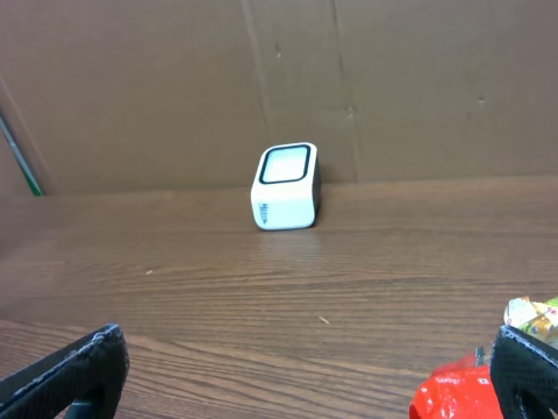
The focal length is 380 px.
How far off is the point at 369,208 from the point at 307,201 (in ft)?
0.321

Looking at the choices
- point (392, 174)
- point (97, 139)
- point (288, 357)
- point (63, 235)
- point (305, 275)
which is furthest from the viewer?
point (97, 139)

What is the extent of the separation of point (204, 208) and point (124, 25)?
14.03 inches

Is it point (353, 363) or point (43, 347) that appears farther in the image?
point (43, 347)

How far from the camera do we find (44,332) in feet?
1.460

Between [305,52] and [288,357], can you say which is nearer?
[288,357]

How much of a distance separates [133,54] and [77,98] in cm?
19.5

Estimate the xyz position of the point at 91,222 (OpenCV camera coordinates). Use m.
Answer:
(-0.348, 0.025, 0.729)

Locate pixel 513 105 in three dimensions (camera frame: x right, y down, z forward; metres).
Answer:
(0.325, -0.144, 0.496)

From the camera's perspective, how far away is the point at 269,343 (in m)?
0.349

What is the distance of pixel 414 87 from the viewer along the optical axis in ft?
1.765

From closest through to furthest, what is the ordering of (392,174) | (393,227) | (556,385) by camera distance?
(556,385) < (393,227) < (392,174)

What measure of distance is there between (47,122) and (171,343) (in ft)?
2.406

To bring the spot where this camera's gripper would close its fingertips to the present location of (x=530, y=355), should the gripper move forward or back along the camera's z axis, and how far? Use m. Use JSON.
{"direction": "back", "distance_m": 0.020}

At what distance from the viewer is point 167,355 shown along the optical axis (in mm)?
367

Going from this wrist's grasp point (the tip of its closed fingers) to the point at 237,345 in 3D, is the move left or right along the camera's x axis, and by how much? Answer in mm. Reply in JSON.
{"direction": "left", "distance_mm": 45}

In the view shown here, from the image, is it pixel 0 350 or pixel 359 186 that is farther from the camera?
pixel 359 186

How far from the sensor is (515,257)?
0.372 m

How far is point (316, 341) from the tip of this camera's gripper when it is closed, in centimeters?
25.8

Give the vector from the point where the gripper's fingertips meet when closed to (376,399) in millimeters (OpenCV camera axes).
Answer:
(65, 106, 178)

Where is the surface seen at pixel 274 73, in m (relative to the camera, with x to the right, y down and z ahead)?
(-0.005, -0.220, 0.613)

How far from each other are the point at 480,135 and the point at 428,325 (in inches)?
13.32

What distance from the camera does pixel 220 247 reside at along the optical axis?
0.534 m

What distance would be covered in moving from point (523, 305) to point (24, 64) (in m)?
0.986

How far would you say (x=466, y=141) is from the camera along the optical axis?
541 mm

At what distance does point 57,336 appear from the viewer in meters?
0.432

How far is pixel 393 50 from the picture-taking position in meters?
0.527
